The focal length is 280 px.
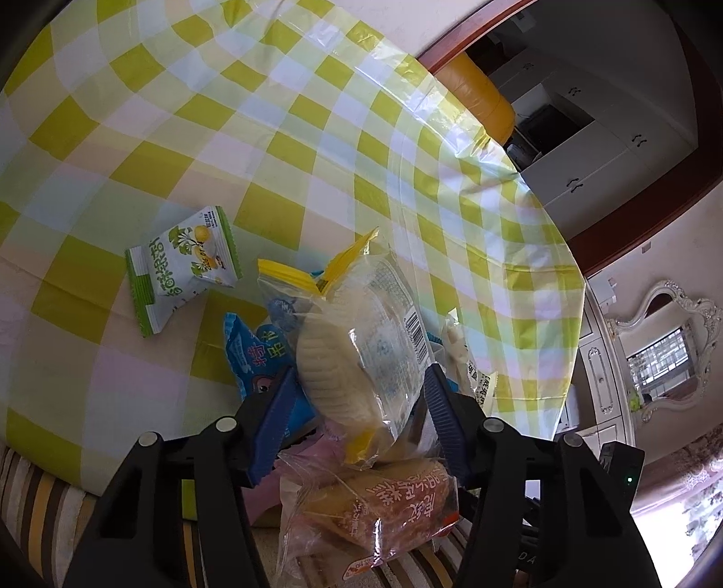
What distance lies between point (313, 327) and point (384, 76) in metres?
0.495

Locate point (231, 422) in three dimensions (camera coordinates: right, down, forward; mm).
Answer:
(-39, 38, 71)

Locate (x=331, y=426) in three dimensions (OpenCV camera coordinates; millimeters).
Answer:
(-14, 61, 119)

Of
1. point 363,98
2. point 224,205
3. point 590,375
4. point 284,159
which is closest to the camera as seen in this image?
point 224,205

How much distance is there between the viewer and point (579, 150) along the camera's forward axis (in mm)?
1513

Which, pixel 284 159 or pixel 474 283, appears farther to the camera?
pixel 474 283

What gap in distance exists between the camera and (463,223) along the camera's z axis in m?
0.466

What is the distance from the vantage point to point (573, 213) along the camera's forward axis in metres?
1.528

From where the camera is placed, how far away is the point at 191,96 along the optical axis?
20.7 cm

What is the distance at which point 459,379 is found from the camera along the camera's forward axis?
0.689ft

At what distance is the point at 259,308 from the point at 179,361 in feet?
0.212

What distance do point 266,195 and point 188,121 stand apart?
0.126 metres

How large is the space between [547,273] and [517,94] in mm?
3131

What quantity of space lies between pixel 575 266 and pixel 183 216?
0.624 meters

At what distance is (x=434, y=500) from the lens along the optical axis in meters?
0.117

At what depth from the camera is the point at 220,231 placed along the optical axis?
0.476ft

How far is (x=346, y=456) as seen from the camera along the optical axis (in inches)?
4.62

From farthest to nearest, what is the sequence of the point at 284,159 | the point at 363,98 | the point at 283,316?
1. the point at 363,98
2. the point at 284,159
3. the point at 283,316

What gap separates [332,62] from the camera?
341mm

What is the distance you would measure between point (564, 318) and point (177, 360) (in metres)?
0.569

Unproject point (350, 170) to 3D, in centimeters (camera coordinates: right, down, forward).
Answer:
(-1.4, -15.8, 33.3)

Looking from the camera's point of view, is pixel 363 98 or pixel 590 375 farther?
pixel 590 375

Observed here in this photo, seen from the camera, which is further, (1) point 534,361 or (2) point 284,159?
(1) point 534,361
